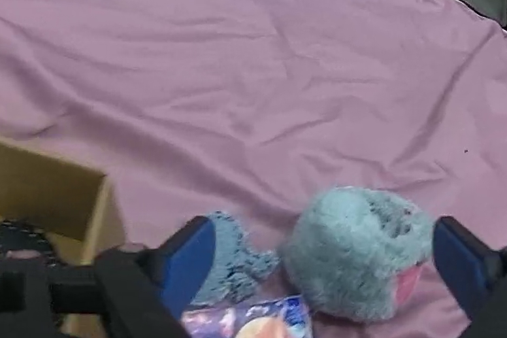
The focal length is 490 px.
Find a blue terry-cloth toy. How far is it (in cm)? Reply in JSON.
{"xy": [355, 250], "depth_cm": 23.8}
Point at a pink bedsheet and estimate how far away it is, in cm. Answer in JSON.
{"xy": [191, 38], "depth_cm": 36.5}
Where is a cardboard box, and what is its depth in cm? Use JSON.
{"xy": [38, 185], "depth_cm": 19.9}
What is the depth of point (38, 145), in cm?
27.2
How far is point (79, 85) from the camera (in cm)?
29.7
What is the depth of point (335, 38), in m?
0.426
